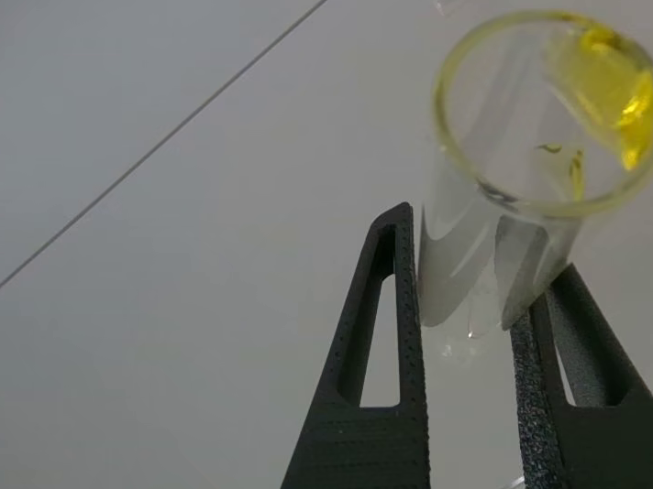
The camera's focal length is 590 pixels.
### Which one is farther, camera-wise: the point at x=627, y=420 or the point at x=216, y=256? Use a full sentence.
Between the point at x=627, y=420 and the point at x=216, y=256, the one lying at greater depth is the point at x=216, y=256.

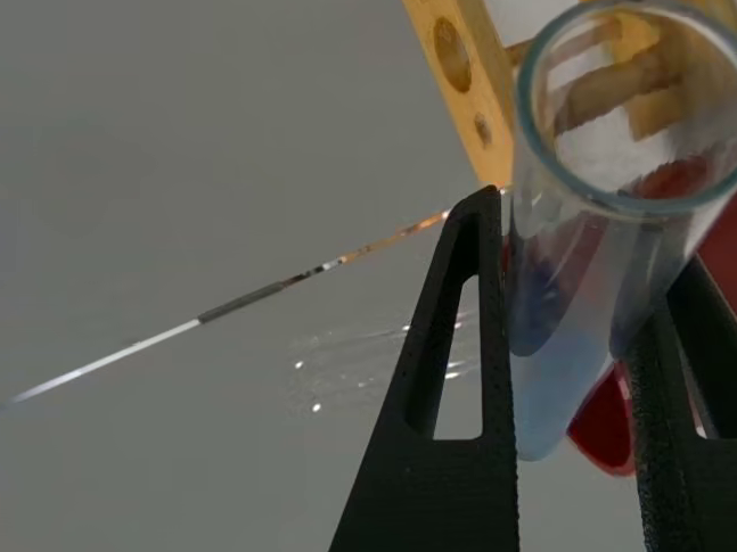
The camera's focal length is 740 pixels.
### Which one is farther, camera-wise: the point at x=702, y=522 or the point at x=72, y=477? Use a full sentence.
Between the point at x=702, y=522 and the point at x=72, y=477, the one lying at greater depth is the point at x=72, y=477.

